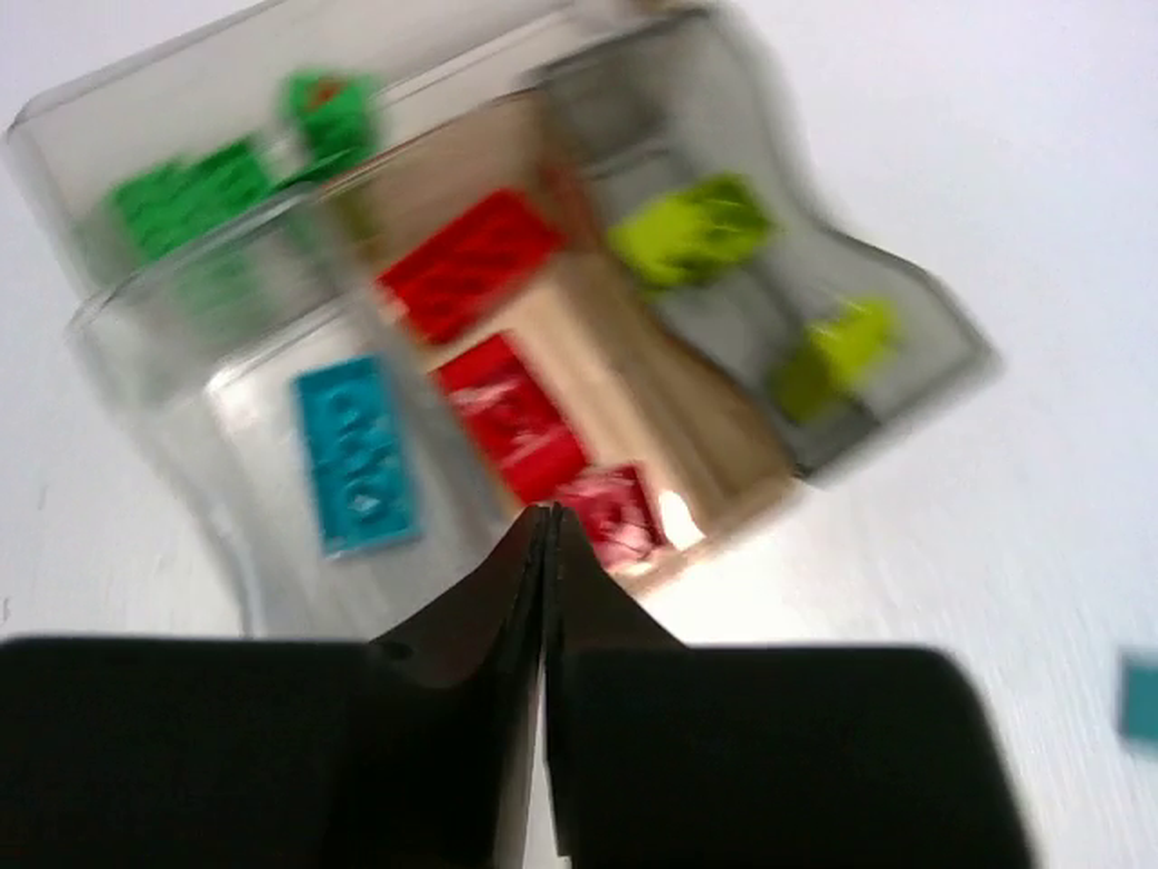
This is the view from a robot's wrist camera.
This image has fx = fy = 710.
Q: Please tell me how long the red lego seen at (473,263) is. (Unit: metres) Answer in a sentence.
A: Measured along its longest side, the red lego seen at (473,263) is about 0.061 m.
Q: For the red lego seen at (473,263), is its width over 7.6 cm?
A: no
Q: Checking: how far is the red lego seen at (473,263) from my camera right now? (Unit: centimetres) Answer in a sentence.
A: From where the picture was taken, the red lego seen at (473,263) is about 26.2 cm away.
